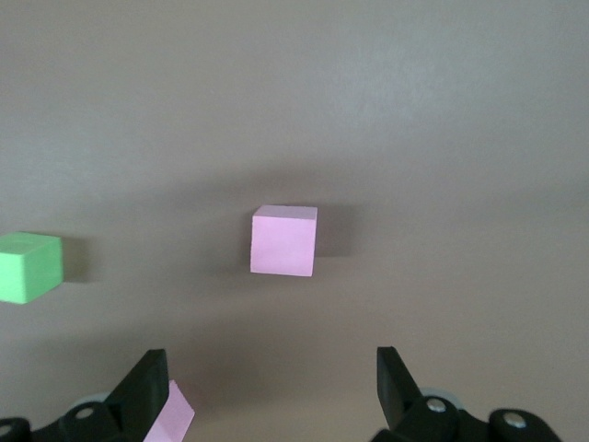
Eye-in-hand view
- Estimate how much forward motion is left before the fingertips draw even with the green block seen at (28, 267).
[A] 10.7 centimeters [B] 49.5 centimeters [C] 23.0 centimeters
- C
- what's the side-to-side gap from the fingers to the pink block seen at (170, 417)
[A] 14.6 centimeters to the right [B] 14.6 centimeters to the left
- B
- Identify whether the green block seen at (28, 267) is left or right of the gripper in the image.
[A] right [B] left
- B
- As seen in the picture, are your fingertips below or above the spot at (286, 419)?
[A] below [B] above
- B
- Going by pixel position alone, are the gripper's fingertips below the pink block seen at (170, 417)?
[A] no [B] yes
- A
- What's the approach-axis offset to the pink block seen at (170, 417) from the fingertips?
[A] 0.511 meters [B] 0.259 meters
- B
